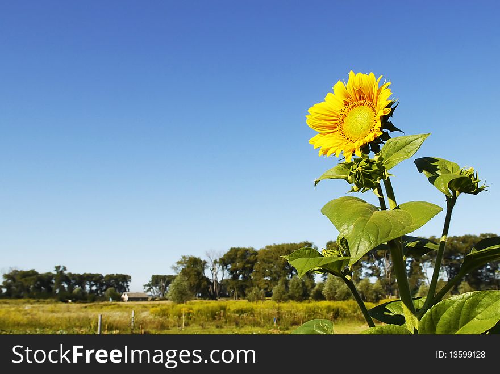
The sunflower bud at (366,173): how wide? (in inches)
2.2 inches
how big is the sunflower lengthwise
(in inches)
6.6 inches
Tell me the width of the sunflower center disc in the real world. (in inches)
2.7 inches
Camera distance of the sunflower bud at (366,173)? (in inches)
34.1 inches
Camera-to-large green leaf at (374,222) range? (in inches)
31.0 inches
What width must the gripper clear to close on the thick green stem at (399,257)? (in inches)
0.7 inches
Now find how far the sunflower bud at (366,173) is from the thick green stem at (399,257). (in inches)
5.6 inches
